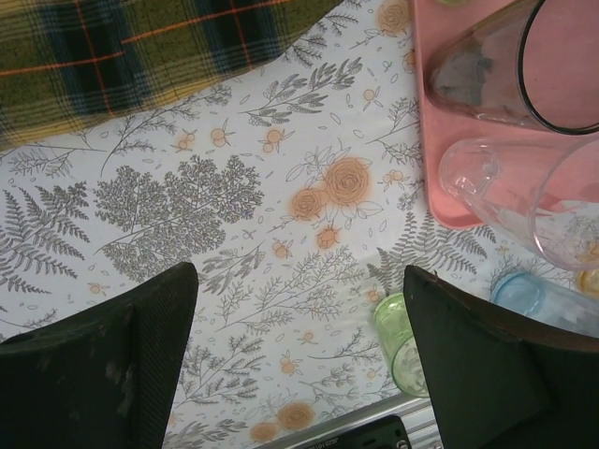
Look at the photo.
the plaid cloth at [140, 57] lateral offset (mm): 115 to the left
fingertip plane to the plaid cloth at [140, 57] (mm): 178
